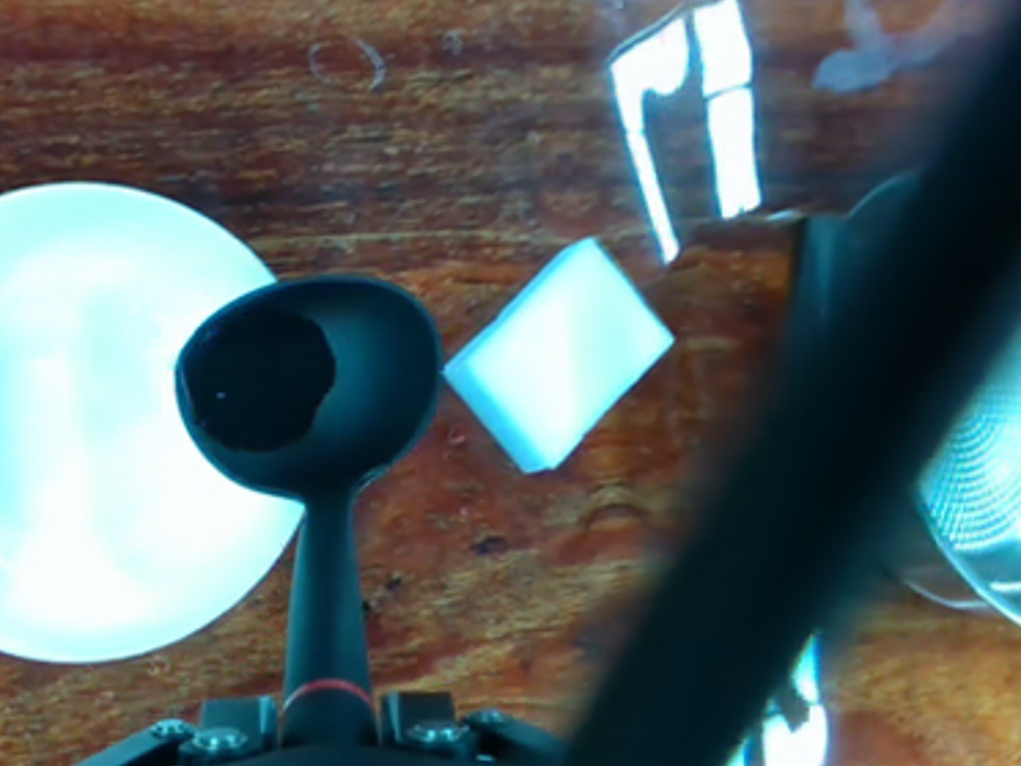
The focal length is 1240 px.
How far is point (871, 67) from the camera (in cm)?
74.6
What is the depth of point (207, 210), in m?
0.59
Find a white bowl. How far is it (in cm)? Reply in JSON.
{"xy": [56, 523], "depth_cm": 53.7}
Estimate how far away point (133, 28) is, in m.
0.58
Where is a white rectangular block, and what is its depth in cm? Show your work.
Location: (574, 341)
Opposite edges: (489, 428), (632, 288)
Span in the image = √((632 - 489)² + (428 - 288)²) = 200 px
Actual span ≈ 10.6 cm
Distance from the camera = focal length · actual span / span in the image = 1240 · 10.6 / 200 = 65.7 cm
